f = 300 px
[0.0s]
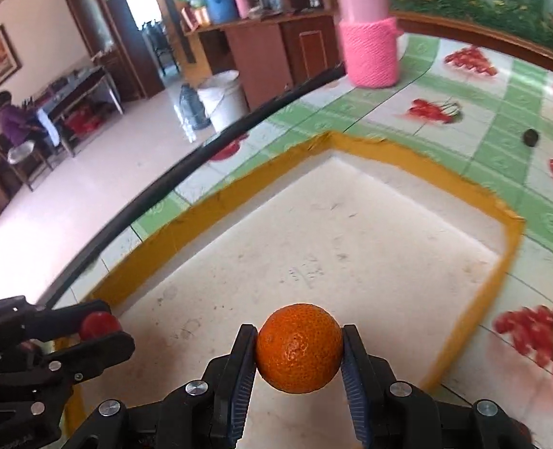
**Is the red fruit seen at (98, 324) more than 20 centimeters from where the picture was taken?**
no

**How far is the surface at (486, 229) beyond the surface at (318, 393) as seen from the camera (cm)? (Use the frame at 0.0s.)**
2.2 centimeters

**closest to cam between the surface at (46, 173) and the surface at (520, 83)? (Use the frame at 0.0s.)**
the surface at (520, 83)

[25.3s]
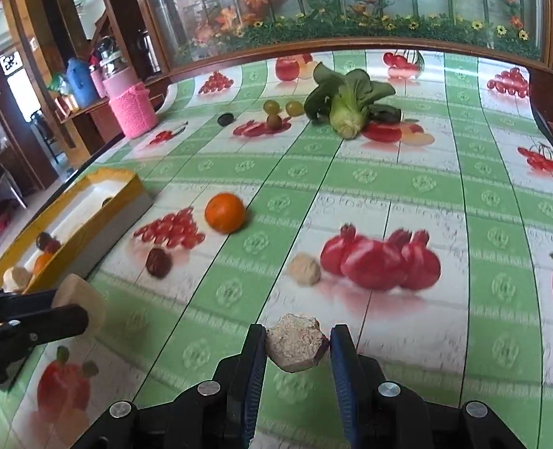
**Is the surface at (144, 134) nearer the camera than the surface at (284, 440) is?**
no

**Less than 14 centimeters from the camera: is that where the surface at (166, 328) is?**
no

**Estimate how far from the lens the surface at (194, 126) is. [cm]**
48.6 centimeters

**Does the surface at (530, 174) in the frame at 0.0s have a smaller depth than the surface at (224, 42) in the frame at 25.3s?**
yes

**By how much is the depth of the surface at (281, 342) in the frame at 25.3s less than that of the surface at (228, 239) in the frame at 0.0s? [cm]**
12.6 centimeters

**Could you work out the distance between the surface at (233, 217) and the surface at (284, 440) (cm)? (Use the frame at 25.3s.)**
17.1 centimeters

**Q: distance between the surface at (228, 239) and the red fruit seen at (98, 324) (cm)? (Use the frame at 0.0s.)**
12.2 centimeters

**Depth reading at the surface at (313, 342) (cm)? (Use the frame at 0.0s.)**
9.7 centimeters

